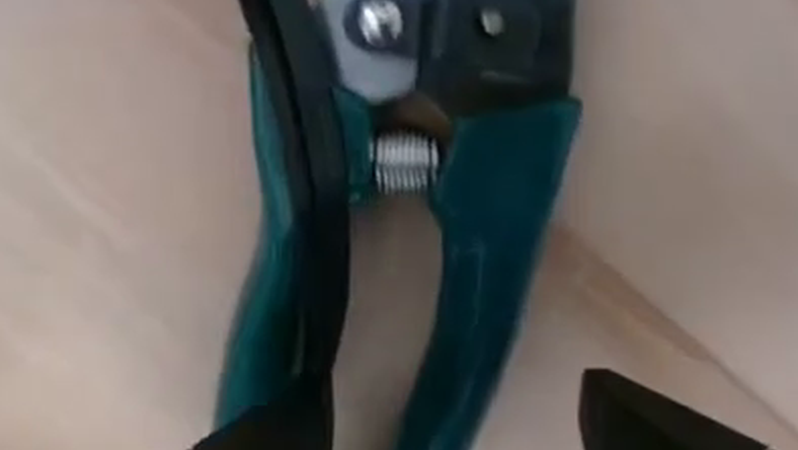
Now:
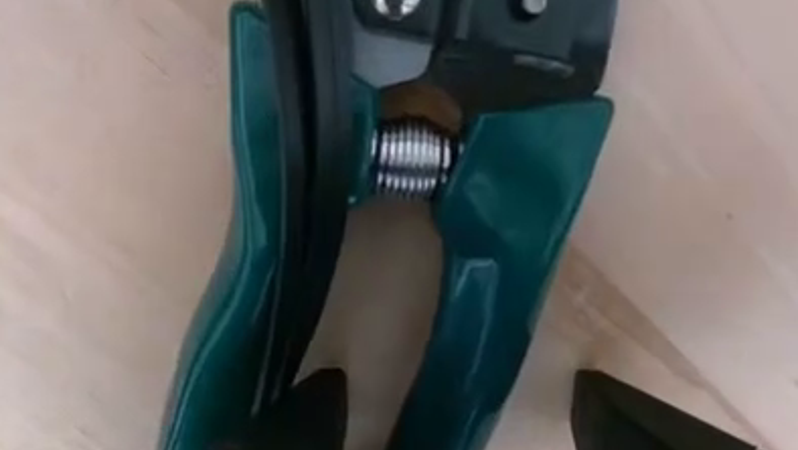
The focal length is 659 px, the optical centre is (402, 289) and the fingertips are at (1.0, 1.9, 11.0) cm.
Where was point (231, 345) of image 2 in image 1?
[267, 325]
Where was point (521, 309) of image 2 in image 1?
[509, 290]
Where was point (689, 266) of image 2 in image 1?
[679, 248]
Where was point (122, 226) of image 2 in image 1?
[179, 224]
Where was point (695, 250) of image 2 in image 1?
[683, 233]
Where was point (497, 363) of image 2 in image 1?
[488, 340]
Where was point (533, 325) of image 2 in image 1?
[522, 305]
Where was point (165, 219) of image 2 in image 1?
[211, 217]
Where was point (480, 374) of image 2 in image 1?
[473, 348]
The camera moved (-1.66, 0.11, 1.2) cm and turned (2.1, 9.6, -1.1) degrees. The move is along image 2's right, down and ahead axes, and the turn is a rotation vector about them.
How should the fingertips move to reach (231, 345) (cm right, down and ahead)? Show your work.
Match in image 1: (267, 325)
Lens distortion: small
With the camera's turn undone = (267, 325) rotated by (-2.1, -9.6, 1.1) degrees = (145, 348)
Shift in x = 145 - 231 = -86 px
Pixels from centre = 145 - 402 = -257 px
Depth = (focal length * move right - pixels from centre * move ahead) / shift = (659 * (-1.66) - (-257) * 1.2) / (-86) = (-1093.94 - (-308.4)) / (-86) = -785.54 / (-86) = 9.1 cm
Right of the camera = (x - centre x) * depth / focal length = (231 - 402) * 9.1 / 659 = -2.4 cm
Down from the camera = (y - centre y) * depth / focal length = (345 - 289) * 9.1 / 659 = 0.8 cm
From the fingertips = (right, down, depth) - fingertips = (-2.4, 0.8, 9.1) - (1.0, 1.9, 11.0) = (-3.4, -1.1, -1.9) cm
Between the fingers? maybe
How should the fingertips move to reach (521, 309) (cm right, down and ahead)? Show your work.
Match in image 1: (509, 290)
Lens distortion: small
With the camera's turn undone = (509, 290) rotated by (-2.1, -9.6, 1.1) degrees = (397, 315)
Shift in x = 397 - 521 = -124 px
Pixels from centre = 397 - 402 = -5 px
Depth = (focal length * move right - pixels from centre * move ahead) / shift = (659 * (-1.66) - (-5) * 1.2) / (-124) = (-1093.94 - (-6)) / (-124) = -1087.94 / (-124) = 8.8 cm
Right of the camera = (x - centre x) * depth / focal length = (521 - 402) * 8.8 / 659 = 1.6 cm
Down from the camera = (y - centre y) * depth / focal length = (309 - 289) * 8.8 / 659 = 0.3 cm
From the fingertips = (right, down, depth) - fingertips = (1.6, 0.3, 8.8) - (1.0, 1.9, 11.0) = (0.6, -1.6, -2.2) cm
Between the fingers? no
